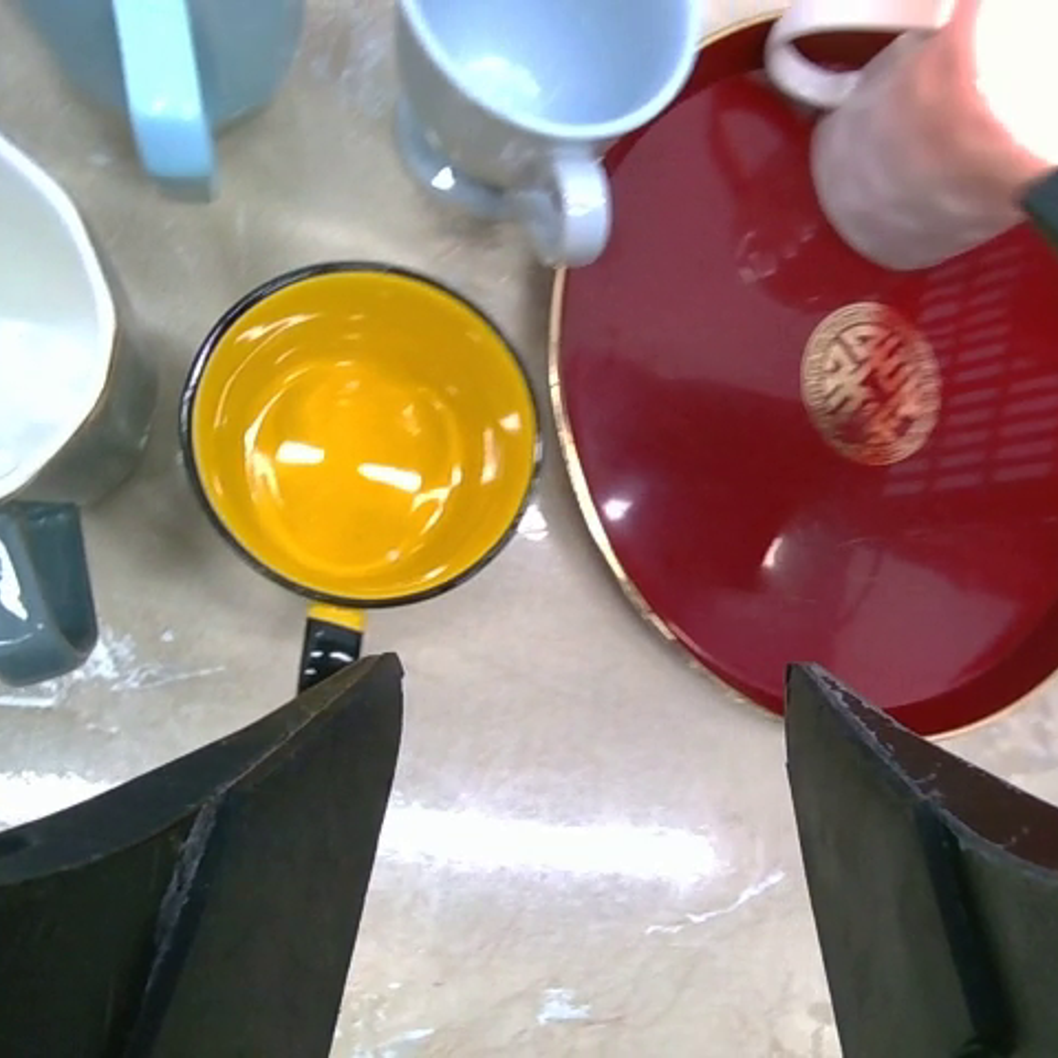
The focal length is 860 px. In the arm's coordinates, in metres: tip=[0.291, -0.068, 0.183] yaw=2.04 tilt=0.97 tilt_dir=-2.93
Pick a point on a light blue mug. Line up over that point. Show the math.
Light blue mug: at (186, 67)
Going straight down, the gripper lands at: (442, 639)
Offset right in the picture ~ -0.074 m
Offset up in the picture ~ 0.132 m
Picture right, in the arm's axes = (cos(yaw), sin(yaw)) = (cos(2.04), sin(2.04)) = (-0.452, 0.892)
Picture up, in the arm's axes = (-sin(yaw), cos(yaw)) = (-0.892, -0.452)
Move = offset right * picture right + offset up * picture up = -0.074 * (-0.452, 0.892) + 0.132 * (-0.892, -0.452) = (-0.084, -0.126) m
Goal = tip + move = (0.291, -0.068) + (-0.084, -0.126) = (0.207, -0.194) m
Length of the move = sqrt((-0.084)**2 + (-0.126)**2) = 0.151 m
Lined up already (within 0.02 m)? 0.151 >= 0.02, so no
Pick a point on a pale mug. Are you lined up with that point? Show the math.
Pale mug: at (34, 391)
Going straight down, the gripper lands at: (442, 639)
Offset right in the picture ~ -0.126 m
Offset up in the picture ~ 0.077 m
Picture right, in the arm's axes = (cos(yaw), sin(yaw)) = (cos(2.04), sin(2.04)) = (-0.452, 0.892)
Picture up, in the arm's axes = (-sin(yaw), cos(yaw)) = (-0.892, -0.452)
Move = offset right * picture right + offset up * picture up = -0.126 * (-0.452, 0.892) + 0.077 * (-0.892, -0.452) = (-0.012, -0.147) m
Goal = tip + move = (0.291, -0.068) + (-0.012, -0.147) = (0.279, -0.215) m
Length of the move = sqrt((-0.012)**2 + (-0.147)**2) = 0.147 m
Lined up (within 0.02 m)? 0.147 >= 0.02, so no
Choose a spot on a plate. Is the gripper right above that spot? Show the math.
Plate: at (840, 463)
Going straight down, the gripper lands at: (442, 639)
Offset right in the picture ~ 0.166 m
Offset up in the picture ~ 0.073 m
Picture right, in the arm's axes = (cos(yaw), sin(yaw)) = (cos(2.04), sin(2.04)) = (-0.452, 0.892)
Picture up, in the arm's axes = (-sin(yaw), cos(yaw)) = (-0.892, -0.452)
Move = offset right * picture right + offset up * picture up = 0.166 * (-0.452, 0.892) + 0.073 * (-0.892, -0.452) = (-0.140, 0.115) m
Goal = tip + move = (0.291, -0.068) + (-0.140, 0.115) = (0.151, 0.047) m
Length of the move = sqrt((-0.140)**2 + 0.115**2) = 0.181 m
Lined up (within 0.02 m)? 0.181 >= 0.02, so no
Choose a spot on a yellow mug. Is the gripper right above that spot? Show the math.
Yellow mug: at (362, 424)
Going straight down, the gripper lands at: (442, 639)
Offset right in the picture ~ -0.030 m
Offset up in the picture ~ 0.071 m
Picture right, in the arm's axes = (cos(yaw), sin(yaw)) = (cos(2.04), sin(2.04)) = (-0.452, 0.892)
Picture up, in the arm's axes = (-sin(yaw), cos(yaw)) = (-0.892, -0.452)
Move = offset right * picture right + offset up * picture up = -0.030 * (-0.452, 0.892) + 0.071 * (-0.892, -0.452) = (-0.050, -0.059) m
Goal = tip + move = (0.291, -0.068) + (-0.050, -0.059) = (0.241, -0.127) m
Length of the move = sqrt((-0.050)**2 + (-0.059)**2) = 0.077 m
Lined up (within 0.02 m)? 0.077 >= 0.02, so no
